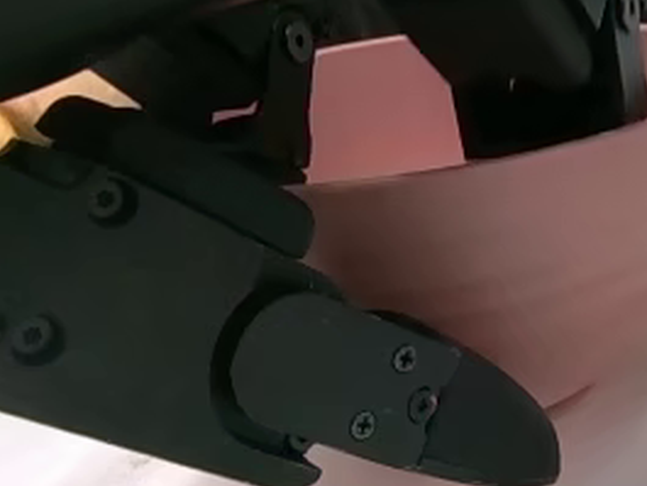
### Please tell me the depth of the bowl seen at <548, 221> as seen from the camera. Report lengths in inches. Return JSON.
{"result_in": 4.9}

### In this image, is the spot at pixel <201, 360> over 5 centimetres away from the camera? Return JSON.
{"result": true}

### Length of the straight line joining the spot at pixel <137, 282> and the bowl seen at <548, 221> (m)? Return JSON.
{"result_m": 0.055}

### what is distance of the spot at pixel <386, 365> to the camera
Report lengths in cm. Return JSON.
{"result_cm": 11.0}

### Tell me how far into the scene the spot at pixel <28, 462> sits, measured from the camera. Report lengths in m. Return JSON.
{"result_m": 0.235}

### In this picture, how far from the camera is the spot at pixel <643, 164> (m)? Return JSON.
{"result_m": 0.128}

